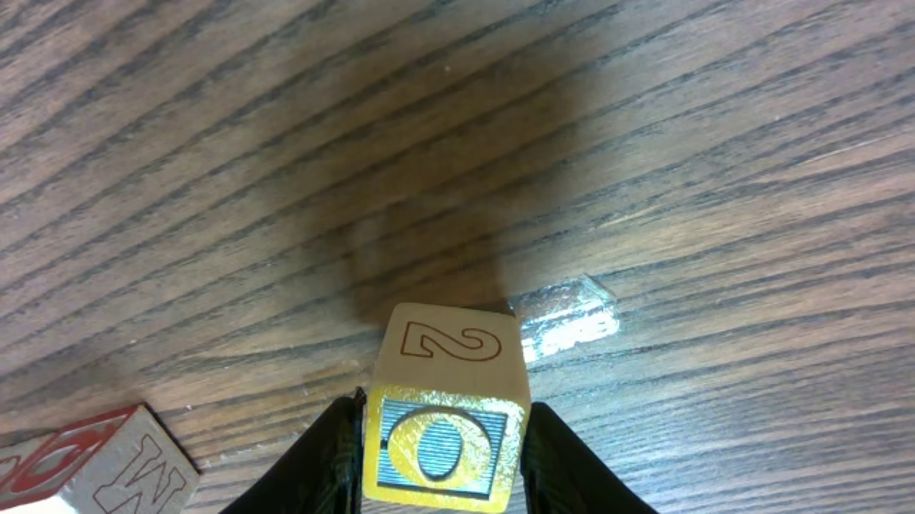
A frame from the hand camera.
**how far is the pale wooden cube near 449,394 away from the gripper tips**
around 1.3 centimeters

